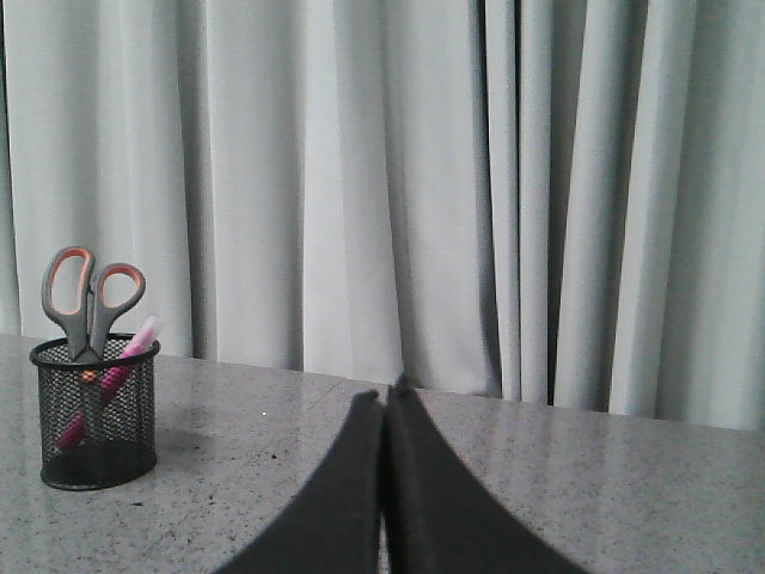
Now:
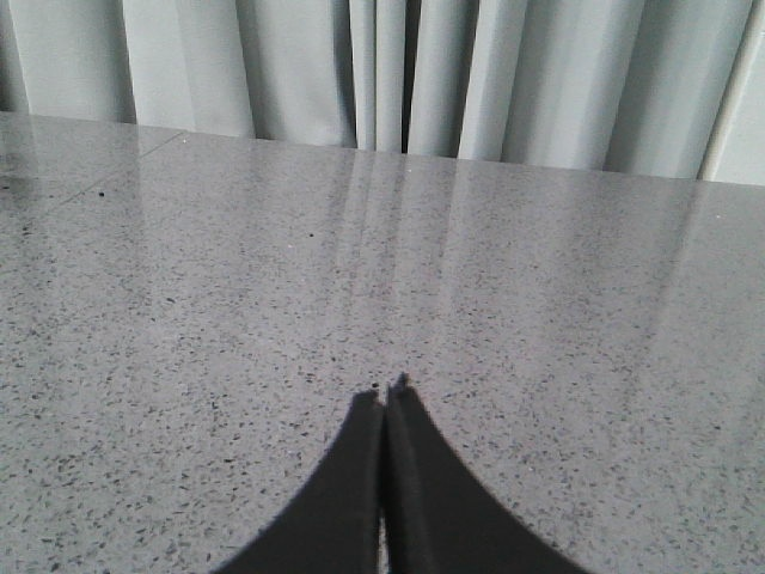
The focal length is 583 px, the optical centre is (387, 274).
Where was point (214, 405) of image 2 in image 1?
out of view
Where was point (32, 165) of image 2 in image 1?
[218, 421]
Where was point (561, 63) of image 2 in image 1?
[712, 321]
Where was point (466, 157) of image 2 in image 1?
[618, 412]
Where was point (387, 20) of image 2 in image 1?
[531, 284]
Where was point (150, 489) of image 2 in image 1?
out of view
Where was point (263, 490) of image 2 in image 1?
out of view
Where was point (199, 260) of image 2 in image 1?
hidden
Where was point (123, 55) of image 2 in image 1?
[299, 313]
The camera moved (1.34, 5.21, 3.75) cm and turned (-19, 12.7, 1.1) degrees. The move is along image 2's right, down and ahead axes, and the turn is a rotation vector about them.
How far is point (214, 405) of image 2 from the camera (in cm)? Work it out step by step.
Same point in image 1: out of view, so can't triangulate
Depth ≈ 24.3 cm
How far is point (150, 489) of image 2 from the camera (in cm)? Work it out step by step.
Same point in image 1: out of view, so can't triangulate
Depth ≈ 20.2 cm
